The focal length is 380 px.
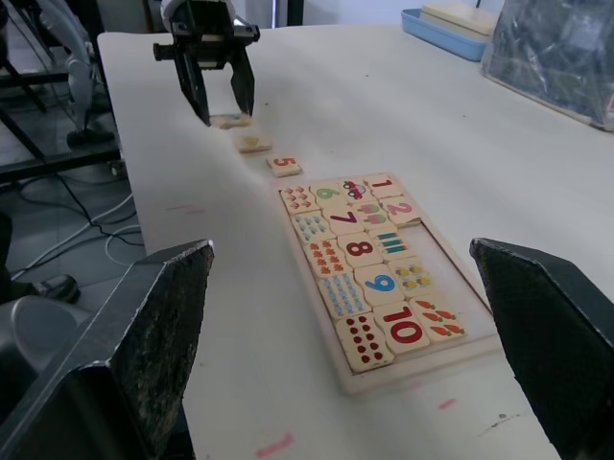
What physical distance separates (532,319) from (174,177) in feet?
1.091

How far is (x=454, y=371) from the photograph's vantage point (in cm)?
22.6

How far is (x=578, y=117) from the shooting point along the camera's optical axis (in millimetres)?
512

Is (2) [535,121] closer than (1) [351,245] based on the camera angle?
No

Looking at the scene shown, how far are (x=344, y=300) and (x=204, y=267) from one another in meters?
0.171

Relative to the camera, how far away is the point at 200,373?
0.214m

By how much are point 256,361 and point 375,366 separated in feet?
0.234

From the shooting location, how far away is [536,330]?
0.074 m

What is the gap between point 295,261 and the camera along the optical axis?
0.284 meters

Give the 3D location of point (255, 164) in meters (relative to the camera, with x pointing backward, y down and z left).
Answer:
(-0.379, -0.063, 0.053)

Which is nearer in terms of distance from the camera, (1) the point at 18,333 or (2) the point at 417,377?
(2) the point at 417,377

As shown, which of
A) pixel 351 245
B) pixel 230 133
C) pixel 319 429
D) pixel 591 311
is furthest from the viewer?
pixel 230 133

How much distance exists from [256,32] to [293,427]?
0.337 m

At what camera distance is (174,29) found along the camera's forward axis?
0.334m

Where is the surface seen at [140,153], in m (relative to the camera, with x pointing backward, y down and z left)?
(-0.378, -0.074, 0.171)

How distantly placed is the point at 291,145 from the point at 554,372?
368 mm

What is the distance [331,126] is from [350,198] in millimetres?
144

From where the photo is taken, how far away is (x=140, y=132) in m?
0.410

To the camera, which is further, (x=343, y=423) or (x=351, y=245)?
(x=351, y=245)

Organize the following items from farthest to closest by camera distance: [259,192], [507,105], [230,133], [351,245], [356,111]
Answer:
[507,105], [356,111], [230,133], [259,192], [351,245]

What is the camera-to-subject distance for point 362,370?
0.220 m

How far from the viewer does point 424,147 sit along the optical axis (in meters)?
0.429

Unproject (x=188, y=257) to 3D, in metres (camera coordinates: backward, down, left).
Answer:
(-0.087, 0.007, 0.028)
